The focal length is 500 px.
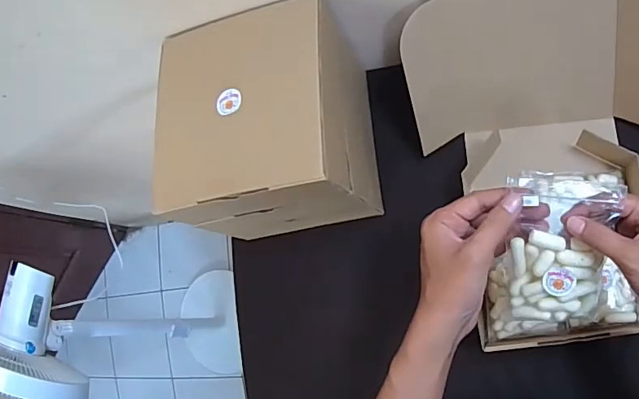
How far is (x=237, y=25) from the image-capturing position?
0.527 meters

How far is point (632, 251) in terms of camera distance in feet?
1.065

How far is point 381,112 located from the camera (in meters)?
0.669

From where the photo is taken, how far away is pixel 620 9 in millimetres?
461

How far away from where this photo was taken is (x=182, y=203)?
1.682 feet

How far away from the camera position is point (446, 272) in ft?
1.224

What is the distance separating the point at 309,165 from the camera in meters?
0.464

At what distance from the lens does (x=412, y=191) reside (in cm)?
63.6

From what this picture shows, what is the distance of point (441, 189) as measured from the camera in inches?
24.41
